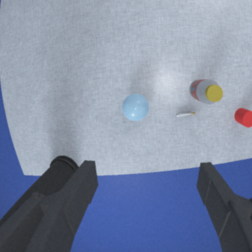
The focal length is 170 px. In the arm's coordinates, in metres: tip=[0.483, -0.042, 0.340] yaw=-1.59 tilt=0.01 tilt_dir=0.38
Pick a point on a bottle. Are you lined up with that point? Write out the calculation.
Bottle: at (206, 91)
Going straight down, the gripper lands at: (149, 111)
Error right in the picture ~ 0.097 m
Error up in the picture ~ 0.055 m
Picture right, in the arm's axes = (cos(yaw), sin(yaw)) = (cos(-1.59), sin(-1.59)) = (-0.019, -1.000)
Picture up, in the arm's axes = (-sin(yaw), cos(yaw)) = (1.000, -0.019)
Move = error right * picture right + error up * picture up = 0.097 * (-0.019, -1.000) + 0.055 * (1.000, -0.019) = (0.053, -0.098) m
Target = tip + move = (0.483, -0.042) + (0.053, -0.098) = (0.536, -0.140) m
Distance to move = sqrt(0.053**2 + (-0.098)**2) = 0.111 m
Lined up (within 0.02 m)? 0.111 >= 0.02, so no
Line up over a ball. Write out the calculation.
Ball: at (135, 107)
Going straight down, the gripper lands at: (149, 111)
Error right in the picture ~ -0.026 m
Error up in the picture ~ 0.017 m
Picture right, in the arm's axes = (cos(yaw), sin(yaw)) = (cos(-1.59), sin(-1.59)) = (-0.019, -1.000)
Picture up, in the arm's axes = (-sin(yaw), cos(yaw)) = (1.000, -0.019)
Move = error right * picture right + error up * picture up = -0.026 * (-0.019, -1.000) + 0.017 * (1.000, -0.019) = (0.017, 0.026) m
Target = tip + move = (0.483, -0.042) + (0.017, 0.026) = (0.500, -0.016) m
Distance to move = sqrt(0.017**2 + 0.026**2) = 0.031 m
Lined up already (within 0.02 m)? 0.031 >= 0.02, so no
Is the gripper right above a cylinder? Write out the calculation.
Cylinder: at (245, 117)
Going straight down, the gripper lands at: (149, 111)
Error right in the picture ~ 0.215 m
Error up in the picture ~ 0.002 m
Picture right, in the arm's axes = (cos(yaw), sin(yaw)) = (cos(-1.59), sin(-1.59)) = (-0.019, -1.000)
Picture up, in the arm's axes = (-sin(yaw), cos(yaw)) = (1.000, -0.019)
Move = error right * picture right + error up * picture up = 0.215 * (-0.019, -1.000) + 0.002 * (1.000, -0.019) = (-0.002, -0.215) m
Target = tip + move = (0.483, -0.042) + (-0.002, -0.215) = (0.481, -0.257) m
Distance to move = sqrt((-0.002)**2 + (-0.215)**2) = 0.215 m
Lined up (within 0.02 m)? 0.215 >= 0.02, so no
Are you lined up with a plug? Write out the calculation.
Plug: at (185, 114)
Going straight down, the gripper lands at: (149, 111)
Error right in the picture ~ 0.080 m
Error up in the picture ~ -0.003 m
Picture right, in the arm's axes = (cos(yaw), sin(yaw)) = (cos(-1.59), sin(-1.59)) = (-0.019, -1.000)
Picture up, in the arm's axes = (-sin(yaw), cos(yaw)) = (1.000, -0.019)
Move = error right * picture right + error up * picture up = 0.080 * (-0.019, -1.000) + (-0.003) * (1.000, -0.019) = (-0.005, -0.080) m
Target = tip + move = (0.483, -0.042) + (-0.005, -0.080) = (0.478, -0.122) m
Distance to move = sqrt((-0.005)**2 + (-0.080)**2) = 0.080 m
Lined up (within 0.02 m)? 0.080 >= 0.02, so no
